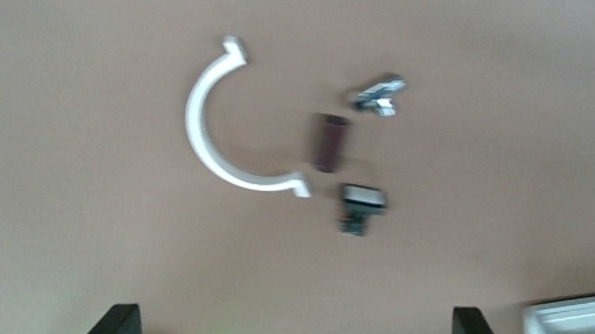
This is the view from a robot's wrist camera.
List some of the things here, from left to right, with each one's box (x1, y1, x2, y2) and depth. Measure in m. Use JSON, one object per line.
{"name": "white curved plastic part", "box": [185, 35, 310, 198], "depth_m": 0.561}
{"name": "dark brown cylinder", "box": [315, 115, 350, 173], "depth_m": 0.593}
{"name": "silver metal clip", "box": [350, 74, 407, 117], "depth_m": 0.584}

